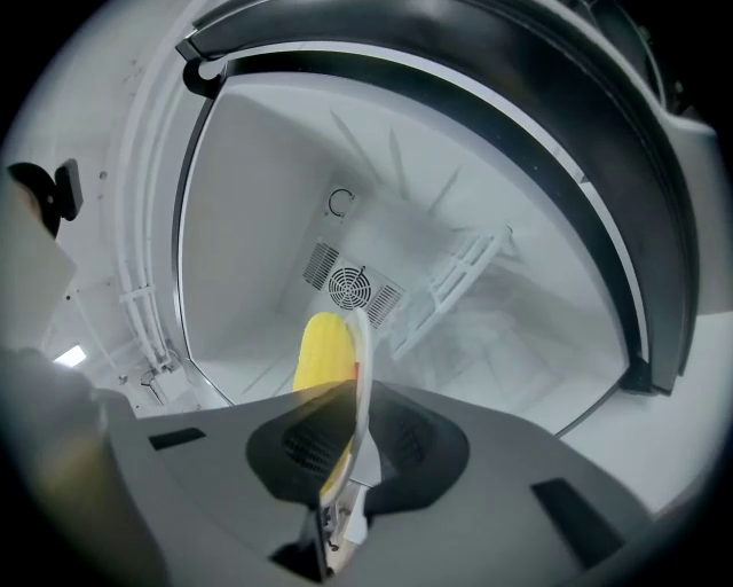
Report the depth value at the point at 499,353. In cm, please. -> 22.1 centimetres.
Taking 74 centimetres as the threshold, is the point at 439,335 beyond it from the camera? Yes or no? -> No.
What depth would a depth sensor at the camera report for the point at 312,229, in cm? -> 30.2 centimetres.
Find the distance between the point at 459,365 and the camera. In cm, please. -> 29.0 centimetres.
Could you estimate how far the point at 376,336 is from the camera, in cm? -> 34.2 centimetres.
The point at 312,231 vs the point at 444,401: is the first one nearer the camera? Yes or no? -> No.
